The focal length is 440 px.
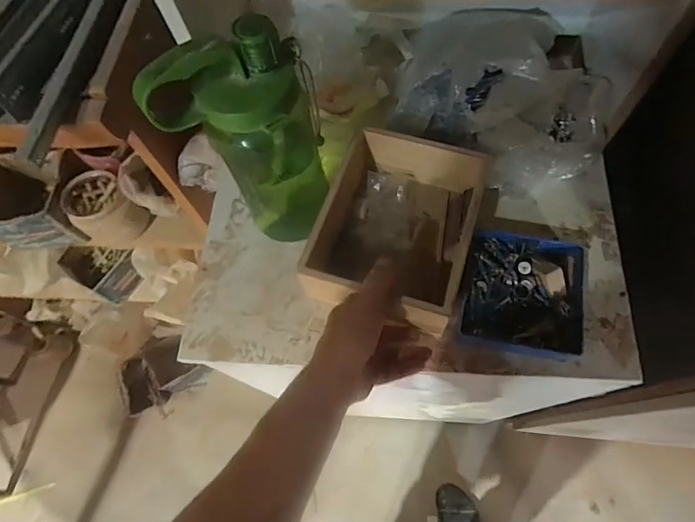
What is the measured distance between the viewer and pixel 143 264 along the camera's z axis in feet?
3.585

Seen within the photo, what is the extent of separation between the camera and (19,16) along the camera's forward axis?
0.589 m

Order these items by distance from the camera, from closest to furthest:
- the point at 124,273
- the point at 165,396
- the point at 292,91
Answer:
the point at 292,91
the point at 124,273
the point at 165,396

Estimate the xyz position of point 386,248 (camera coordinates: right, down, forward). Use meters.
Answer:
(0.051, -0.016, 0.561)

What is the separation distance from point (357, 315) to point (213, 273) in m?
0.250

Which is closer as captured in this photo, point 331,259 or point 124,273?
point 331,259

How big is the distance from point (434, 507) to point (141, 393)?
3.146ft

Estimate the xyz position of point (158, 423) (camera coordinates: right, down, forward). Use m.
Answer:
(-0.575, 0.499, 1.403)

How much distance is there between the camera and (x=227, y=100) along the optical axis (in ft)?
1.235

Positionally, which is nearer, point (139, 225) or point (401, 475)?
point (139, 225)

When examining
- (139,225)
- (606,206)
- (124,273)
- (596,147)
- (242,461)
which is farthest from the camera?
(124,273)

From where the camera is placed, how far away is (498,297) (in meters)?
0.492

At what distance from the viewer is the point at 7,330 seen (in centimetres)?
158.3

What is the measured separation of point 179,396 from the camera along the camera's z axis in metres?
1.440

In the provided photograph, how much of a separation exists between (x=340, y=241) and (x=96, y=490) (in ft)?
4.273

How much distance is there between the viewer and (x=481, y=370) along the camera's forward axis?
49.5cm

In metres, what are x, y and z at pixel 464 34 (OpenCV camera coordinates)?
(0.158, -0.304, 0.574)

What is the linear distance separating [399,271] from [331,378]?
0.218 meters

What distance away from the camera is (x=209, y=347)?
1.761ft

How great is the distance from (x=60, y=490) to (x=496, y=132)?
64.95 inches

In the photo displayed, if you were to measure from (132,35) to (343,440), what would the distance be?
1082mm

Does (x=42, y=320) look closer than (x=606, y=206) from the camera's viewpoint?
No

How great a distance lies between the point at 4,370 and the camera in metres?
1.546
